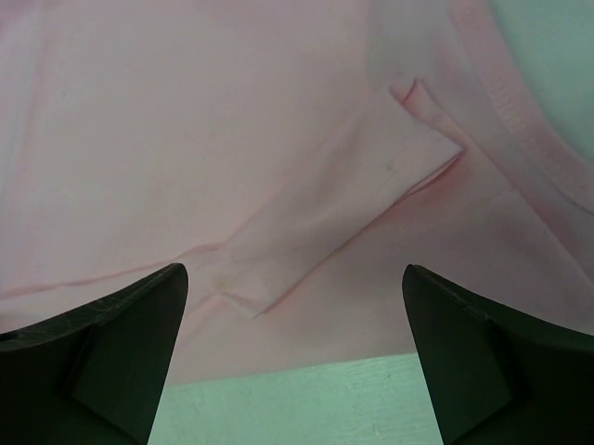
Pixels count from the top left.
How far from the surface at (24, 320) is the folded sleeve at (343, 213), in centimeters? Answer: 34.3 cm.
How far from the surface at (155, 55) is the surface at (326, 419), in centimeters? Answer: 26.6 cm.
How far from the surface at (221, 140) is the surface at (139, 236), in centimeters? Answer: 10.3 cm.
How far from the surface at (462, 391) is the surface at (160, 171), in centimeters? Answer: 23.1 cm.
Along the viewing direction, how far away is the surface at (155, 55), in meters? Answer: 0.249 m.
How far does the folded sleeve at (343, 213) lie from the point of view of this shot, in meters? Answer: 0.206 m.
